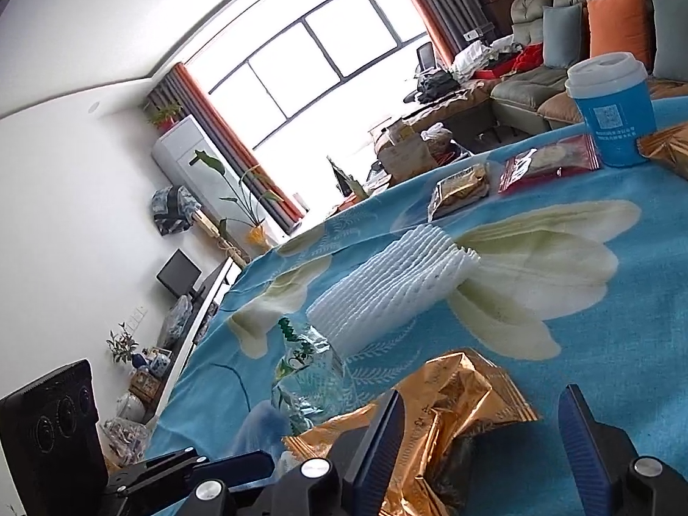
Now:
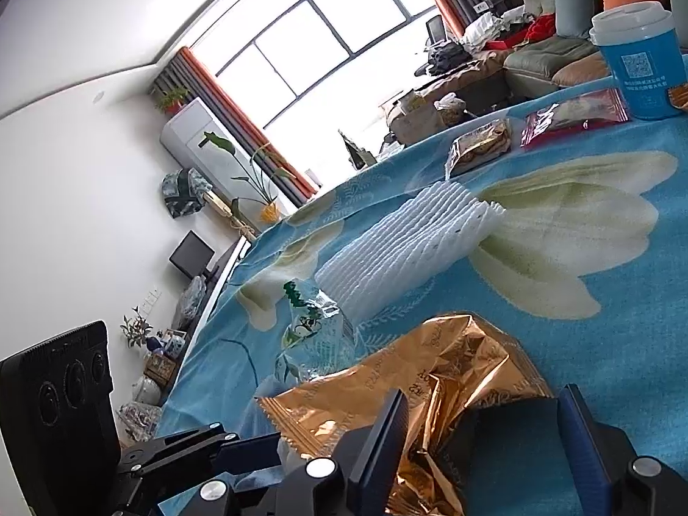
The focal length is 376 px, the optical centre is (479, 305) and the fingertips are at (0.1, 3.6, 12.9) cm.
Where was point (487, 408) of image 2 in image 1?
[474, 436]
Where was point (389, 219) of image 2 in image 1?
[375, 260]
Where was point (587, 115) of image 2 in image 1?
[561, 162]
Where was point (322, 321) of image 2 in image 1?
[314, 355]
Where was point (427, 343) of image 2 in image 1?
[429, 381]
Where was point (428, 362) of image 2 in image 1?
[430, 398]
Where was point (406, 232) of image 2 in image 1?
[390, 274]
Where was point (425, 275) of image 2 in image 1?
[407, 315]
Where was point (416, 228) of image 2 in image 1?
[399, 270]
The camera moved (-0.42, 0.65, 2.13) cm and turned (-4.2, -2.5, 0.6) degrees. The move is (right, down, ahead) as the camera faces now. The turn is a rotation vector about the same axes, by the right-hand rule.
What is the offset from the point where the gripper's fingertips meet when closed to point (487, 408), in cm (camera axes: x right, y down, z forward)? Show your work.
In image 1: (474, 436)
Lens distortion: too large to triangulate
Depth by eye ≈ 13.8 cm
Right of the camera = (x - centre x) · depth / focal length = (487 - 479) · 13.8 / 376 = 0.3 cm
Down from the camera = (y - centre y) · depth / focal length = (408 - 305) · 13.8 / 376 = 3.8 cm
Offset = (right, down, depth) - fingertips = (0.3, 3.8, 13.8) - (0.1, 3.6, 12.9) = (0.2, 0.2, 0.9) cm
If I closed now, would that point be between the fingertips? maybe
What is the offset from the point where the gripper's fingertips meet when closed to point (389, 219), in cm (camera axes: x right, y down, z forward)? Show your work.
In image 1: (375, 260)
Lens distortion: too large to triangulate
Depth by eye ≈ 24.2 cm
Right of the camera ≈ -6.1 cm
Down from the camera ≈ -5.8 cm
Offset = (right, down, depth) - fingertips = (-6.1, -5.8, 24.2) - (0.1, 3.6, 12.9) = (-6.2, -9.4, 11.3) cm
If I closed now, would that point be between the fingertips? no
